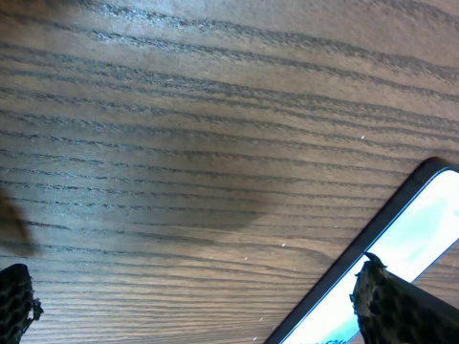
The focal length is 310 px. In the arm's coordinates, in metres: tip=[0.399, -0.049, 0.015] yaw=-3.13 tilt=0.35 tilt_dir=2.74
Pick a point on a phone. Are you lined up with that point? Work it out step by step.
Phone: at (437, 205)
Where the gripper would land: (161, 228)
Gap right in the image ≈ 0.142 m
Gap up in the image ≈ -0.019 m (measured parallel to the ground, though from here the point appears above the landing spot)
Image right, in the arm's axes = (cos(yaw), sin(yaw)) = (cos(-3.13), sin(-3.13)) = (-1.000, -0.012)
Image up, in the arm's axes = (-sin(yaw), cos(yaw)) = (0.012, -1.000)
Move = gap right * image right + gap up * image up = 0.142 * (-1.000, -0.012) + (-0.019) * (0.012, -1.000) = (-0.142, 0.017) m
Goal = tip + move = (0.399, -0.049) + (-0.142, 0.017) = (0.257, -0.032) m
Distance to move = sqrt((-0.142)^2 + 0.017^2) = 0.143 m
Lined up (within 0.02 m)? 0.143 >= 0.02, so no
